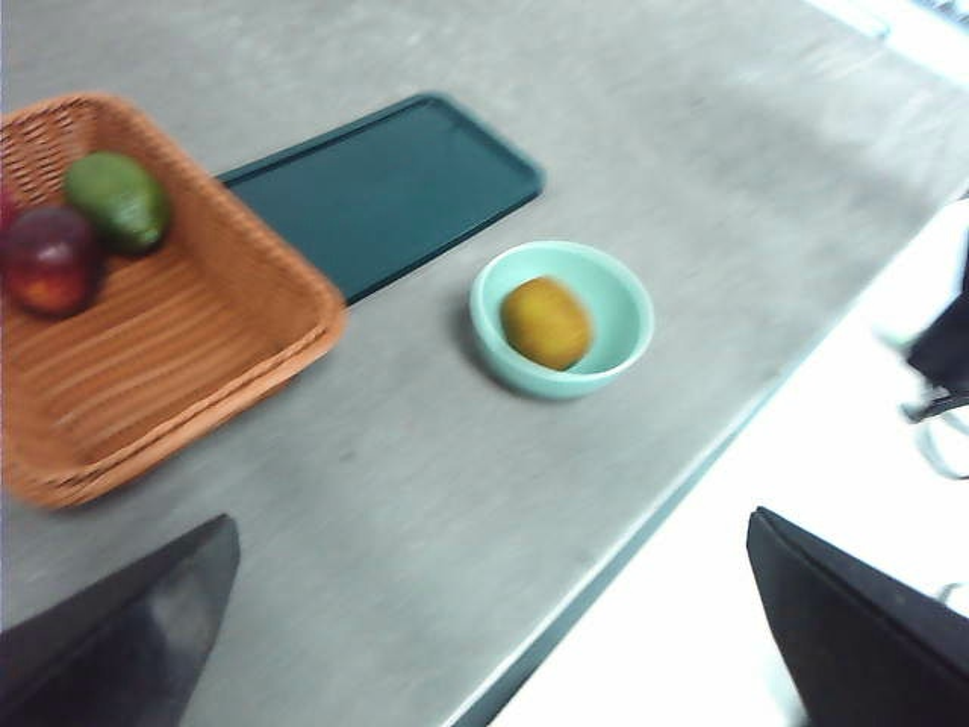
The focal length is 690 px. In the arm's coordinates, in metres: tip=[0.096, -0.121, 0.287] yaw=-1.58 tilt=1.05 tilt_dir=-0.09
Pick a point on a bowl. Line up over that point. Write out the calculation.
Bowl: pixel (610, 274)
Going straight down, the gripper lands: below the image
Error right in the image ≈ 0.112 m
Error up in the image ≈ 0.309 m
Image right, in the arm's axes = (cos(yaw), sin(yaw)) = (cos(-1.58), sin(-1.58)) = (-0.009, -1.000)
Image up, in the arm's axes = (-sin(yaw), cos(yaw)) = (1.000, -0.009)
Move = error right × image right + error up × image up = 0.112 × (-0.009, -1.000) + 0.309 × (1.000, -0.009) = (0.308, -0.115) m
Target = tip + move = (0.096, -0.121) + (0.308, -0.115) = (0.404, -0.236) m
Distance to move = √(0.308² + (-0.115)²) = 0.329 m
Already lined up (within 0.02 m)? 0.329 ≥ 0.02, so no
